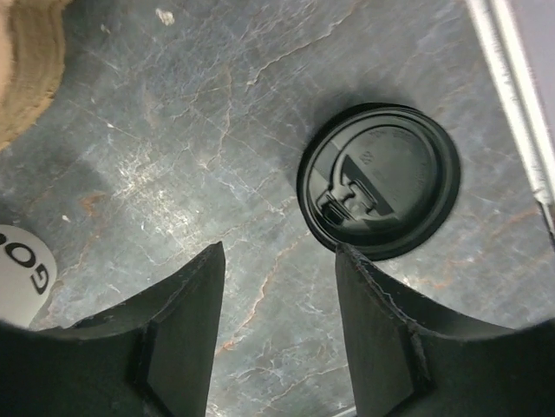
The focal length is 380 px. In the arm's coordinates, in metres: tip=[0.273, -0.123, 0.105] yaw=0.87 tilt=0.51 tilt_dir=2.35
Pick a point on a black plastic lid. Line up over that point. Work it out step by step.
Black plastic lid: pixel (378, 171)
Spot straight below the gripper: (273, 177)
Gap right in the picture ≈ 0.061 m
Gap up in the picture ≈ 0.010 m
Picture right, in the arm's axes = (cos(yaw), sin(yaw)) = (cos(0.87), sin(0.87)) = (0.645, 0.764)
Picture up, in the arm's axes = (-sin(yaw), cos(yaw)) = (-0.764, 0.645)
Move = gap right · picture right + gap up · picture up = 0.061 · (0.645, 0.764) + 0.010 · (-0.764, 0.645) = (0.032, 0.053) m
Target = tip + move = (0.273, -0.123) + (0.032, 0.053) = (0.305, -0.070) m
Distance to move = √(0.032² + 0.053²) = 0.062 m
Lined up before the move (within 0.02 m)? 0.062 ≥ 0.02, so no
